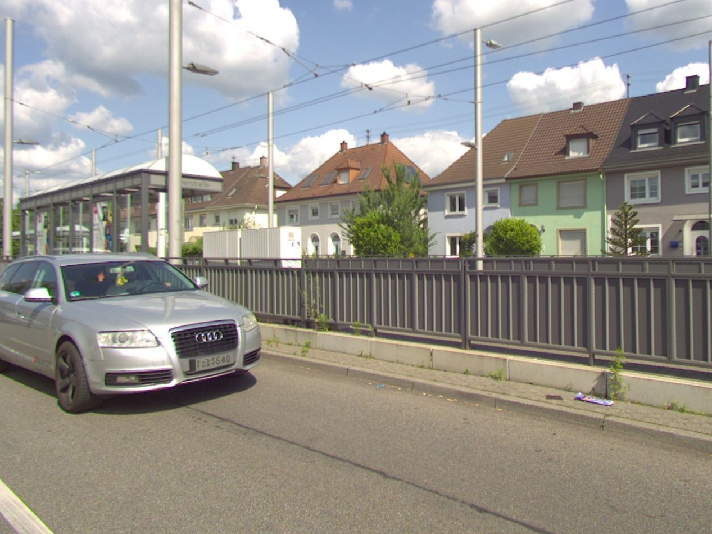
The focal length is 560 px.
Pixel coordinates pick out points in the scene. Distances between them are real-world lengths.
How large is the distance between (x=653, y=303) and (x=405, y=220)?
31.7 metres

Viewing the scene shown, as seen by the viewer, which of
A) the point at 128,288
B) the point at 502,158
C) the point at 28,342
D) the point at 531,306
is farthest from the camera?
the point at 502,158

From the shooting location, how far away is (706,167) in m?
26.7

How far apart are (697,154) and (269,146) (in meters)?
21.5

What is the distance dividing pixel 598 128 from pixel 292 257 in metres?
30.9

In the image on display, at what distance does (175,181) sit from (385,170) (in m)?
28.5

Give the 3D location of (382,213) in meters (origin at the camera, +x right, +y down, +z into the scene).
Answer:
(1.76, -3.42, 36.85)

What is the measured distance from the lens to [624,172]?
96.9ft

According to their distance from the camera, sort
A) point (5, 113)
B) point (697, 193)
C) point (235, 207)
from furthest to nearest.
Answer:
point (235, 207), point (697, 193), point (5, 113)

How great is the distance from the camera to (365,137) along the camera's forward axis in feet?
172

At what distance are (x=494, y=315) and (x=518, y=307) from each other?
33 cm

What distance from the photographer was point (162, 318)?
19.5 ft

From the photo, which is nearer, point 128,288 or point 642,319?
point 642,319

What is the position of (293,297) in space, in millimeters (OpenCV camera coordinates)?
(-887, 424, 8255)

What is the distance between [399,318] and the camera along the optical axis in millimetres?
6626

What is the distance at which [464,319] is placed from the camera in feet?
19.4

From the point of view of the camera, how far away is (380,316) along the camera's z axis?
6.92 m

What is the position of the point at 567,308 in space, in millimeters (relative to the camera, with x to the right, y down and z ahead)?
(1977, 382, 5077)

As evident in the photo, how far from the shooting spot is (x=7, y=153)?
19777 mm

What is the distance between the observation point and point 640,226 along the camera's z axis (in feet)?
95.6

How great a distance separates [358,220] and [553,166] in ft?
43.3

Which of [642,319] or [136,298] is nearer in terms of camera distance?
[642,319]

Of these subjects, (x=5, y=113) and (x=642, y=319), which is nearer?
(x=642, y=319)
